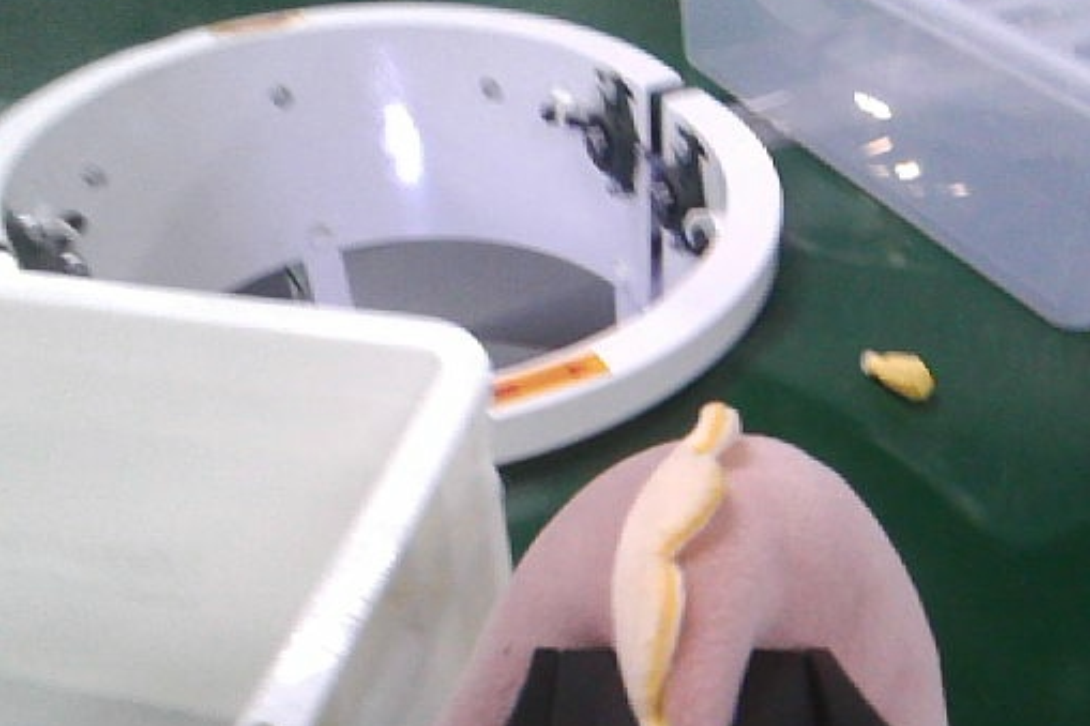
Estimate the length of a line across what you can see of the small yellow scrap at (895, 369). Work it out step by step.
Physical size ≈ 5.3 cm
Edges: (861, 352), (934, 388)
Size in the image = sqrt((934 - 861)^2 + (388 - 352)^2) = 81 px
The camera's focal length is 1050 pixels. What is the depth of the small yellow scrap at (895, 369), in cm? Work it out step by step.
Depth = focal length * physical size / size in the image = 1050 * 5.3 / 81 = 68.7 cm
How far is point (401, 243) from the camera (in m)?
1.167
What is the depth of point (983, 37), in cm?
65.6
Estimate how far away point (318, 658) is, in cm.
23.6
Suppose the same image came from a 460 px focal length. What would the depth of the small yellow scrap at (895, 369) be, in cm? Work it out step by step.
Depth = focal length * physical size / size in the image = 460 * 5.3 / 81 = 30.1 cm
